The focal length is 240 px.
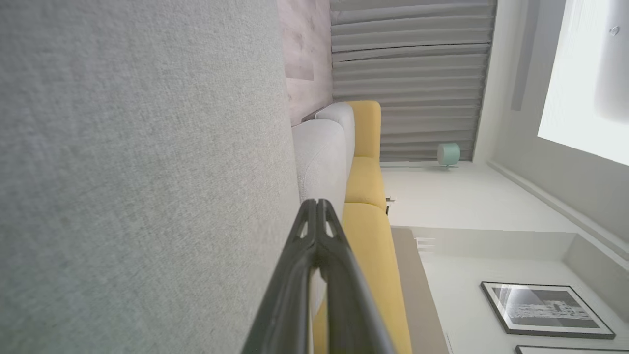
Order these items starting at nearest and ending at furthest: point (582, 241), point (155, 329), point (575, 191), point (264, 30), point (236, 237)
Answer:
point (155, 329)
point (236, 237)
point (264, 30)
point (582, 241)
point (575, 191)

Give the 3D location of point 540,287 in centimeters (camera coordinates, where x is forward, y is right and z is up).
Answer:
(156.3, 154.3, -68.8)

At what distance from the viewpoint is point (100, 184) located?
9.7 centimetres

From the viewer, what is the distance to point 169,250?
5.19 inches

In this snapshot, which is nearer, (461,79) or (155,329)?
(155,329)

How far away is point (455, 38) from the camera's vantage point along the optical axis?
2.95 metres

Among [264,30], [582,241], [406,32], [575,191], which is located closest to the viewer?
[264,30]

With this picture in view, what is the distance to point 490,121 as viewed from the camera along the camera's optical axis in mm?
3148

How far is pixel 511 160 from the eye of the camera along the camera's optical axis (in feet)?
9.59

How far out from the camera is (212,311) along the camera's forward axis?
16.9cm

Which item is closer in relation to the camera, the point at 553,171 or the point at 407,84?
the point at 553,171

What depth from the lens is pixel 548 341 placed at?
121.0 centimetres

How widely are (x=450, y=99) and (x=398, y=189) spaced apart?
159.8cm

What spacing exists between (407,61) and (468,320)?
9.986 ft

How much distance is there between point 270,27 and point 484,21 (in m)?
3.81

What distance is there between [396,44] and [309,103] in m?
1.91

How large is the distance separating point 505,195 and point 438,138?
1.31 meters

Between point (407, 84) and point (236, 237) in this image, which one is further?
point (407, 84)

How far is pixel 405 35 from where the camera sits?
3.04 m

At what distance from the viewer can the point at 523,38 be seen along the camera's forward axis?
8.837ft

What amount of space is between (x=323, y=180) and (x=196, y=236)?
0.61m

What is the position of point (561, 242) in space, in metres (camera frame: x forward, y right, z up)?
(1.777, 1.929, -0.428)

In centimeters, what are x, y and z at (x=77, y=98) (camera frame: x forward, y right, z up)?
(8.8, -9.1, 3.4)
